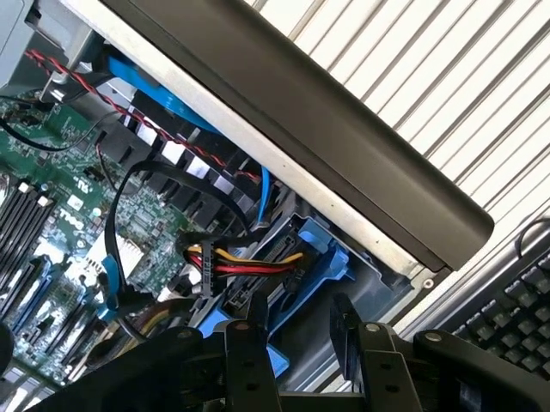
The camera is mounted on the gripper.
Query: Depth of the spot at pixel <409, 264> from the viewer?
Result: 0.159 meters
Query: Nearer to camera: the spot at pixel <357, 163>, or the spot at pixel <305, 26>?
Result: the spot at pixel <357, 163>
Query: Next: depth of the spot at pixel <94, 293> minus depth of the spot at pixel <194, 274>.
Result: 0.077 meters
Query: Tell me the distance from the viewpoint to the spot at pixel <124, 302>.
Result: 0.130 meters
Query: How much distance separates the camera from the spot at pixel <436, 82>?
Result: 0.293 meters
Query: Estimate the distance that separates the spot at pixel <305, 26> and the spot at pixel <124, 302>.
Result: 0.262 meters
